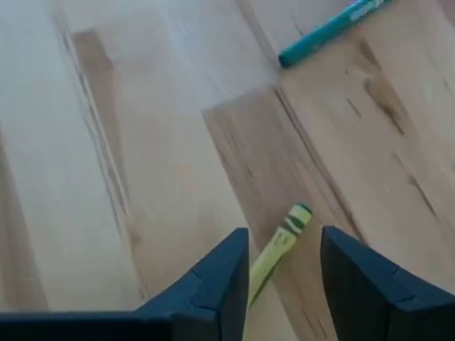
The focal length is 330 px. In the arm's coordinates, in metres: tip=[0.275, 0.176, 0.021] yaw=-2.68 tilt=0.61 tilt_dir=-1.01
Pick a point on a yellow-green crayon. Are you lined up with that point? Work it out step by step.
Yellow-green crayon: at (276, 249)
Spot straight below the gripper: (281, 246)
Error right in the image ≈ -0.001 m
Error up in the image ≈ 0.000 m
Image right, in the arm's axes = (cos(yaw), sin(yaw)) = (cos(-2.68), sin(-2.68)) = (-0.895, -0.445)
Image up, in the arm's axes = (-sin(yaw), cos(yaw)) = (0.445, -0.895)
Move = error right × image right + error up × image up = -0.001 × (-0.895, -0.445) + 0.000 × (0.445, -0.895) = (0.001, 0.000) m
Target = tip + move = (0.275, 0.176) + (0.001, 0.000) = (0.276, 0.176) m
Length of the move = √(0.001² + 0.000²) = 0.001 m
Lined up (within 0.02 m)? 0.001 < 0.02, so yes
